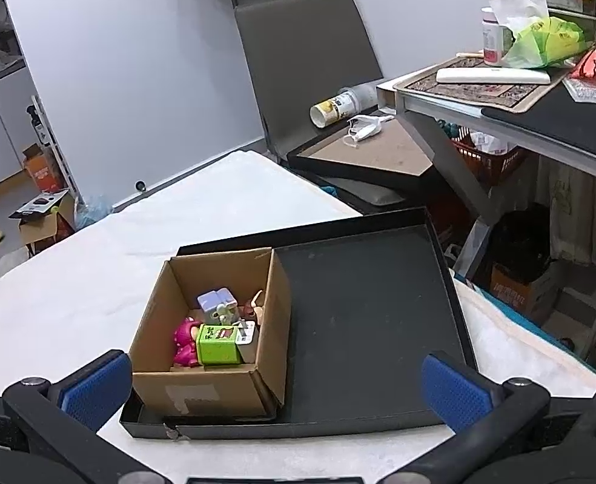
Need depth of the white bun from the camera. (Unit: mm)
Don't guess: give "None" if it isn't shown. None
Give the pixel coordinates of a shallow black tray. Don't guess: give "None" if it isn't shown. x=359, y=306
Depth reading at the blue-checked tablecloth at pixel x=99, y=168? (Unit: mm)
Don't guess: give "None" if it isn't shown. None
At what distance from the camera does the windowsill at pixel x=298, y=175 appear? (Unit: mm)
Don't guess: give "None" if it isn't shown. None
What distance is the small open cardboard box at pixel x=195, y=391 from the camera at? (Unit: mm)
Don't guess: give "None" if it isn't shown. 426 mm.
